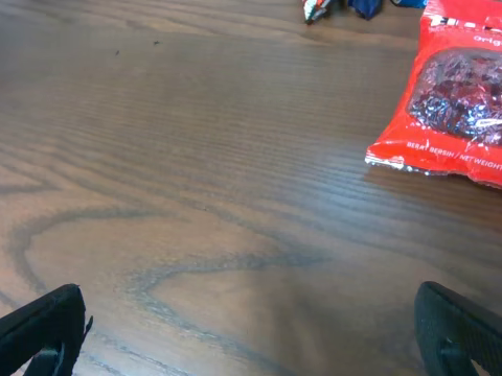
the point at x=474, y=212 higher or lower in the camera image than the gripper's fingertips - higher
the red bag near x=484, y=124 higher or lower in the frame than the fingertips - higher
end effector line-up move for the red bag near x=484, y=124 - 12.9 cm right, then 2.6 cm up
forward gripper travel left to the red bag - 10.7 cm
